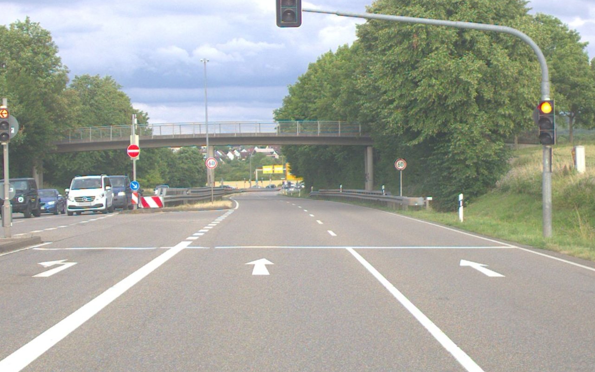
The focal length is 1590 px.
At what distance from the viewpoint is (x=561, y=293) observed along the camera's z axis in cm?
2051

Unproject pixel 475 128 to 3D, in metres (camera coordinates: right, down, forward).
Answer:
(8.43, -2.72, 75.24)

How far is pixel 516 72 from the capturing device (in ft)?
247

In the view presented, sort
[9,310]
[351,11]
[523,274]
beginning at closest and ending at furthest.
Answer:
[9,310], [523,274], [351,11]

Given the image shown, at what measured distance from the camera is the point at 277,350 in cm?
1373

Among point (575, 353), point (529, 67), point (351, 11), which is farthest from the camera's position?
point (529, 67)

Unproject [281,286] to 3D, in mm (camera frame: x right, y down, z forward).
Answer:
(-212, 1361, 21642)

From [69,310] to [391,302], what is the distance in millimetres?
3934

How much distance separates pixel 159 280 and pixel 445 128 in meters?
54.3

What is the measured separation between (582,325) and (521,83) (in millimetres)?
61339

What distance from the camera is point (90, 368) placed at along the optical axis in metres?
12.5

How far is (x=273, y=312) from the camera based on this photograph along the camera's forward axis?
1765cm

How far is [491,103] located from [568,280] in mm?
52868

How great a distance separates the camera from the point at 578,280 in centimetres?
2334

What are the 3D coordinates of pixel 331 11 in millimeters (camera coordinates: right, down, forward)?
(839, -4279, 39211)

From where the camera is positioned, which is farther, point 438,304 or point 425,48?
point 425,48

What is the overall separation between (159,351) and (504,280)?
10.8 meters

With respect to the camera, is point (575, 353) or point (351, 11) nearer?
point (575, 353)

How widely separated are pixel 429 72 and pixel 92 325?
60589 millimetres

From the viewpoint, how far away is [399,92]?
252 ft

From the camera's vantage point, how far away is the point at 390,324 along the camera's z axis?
16193 millimetres

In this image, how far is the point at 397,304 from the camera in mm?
18780
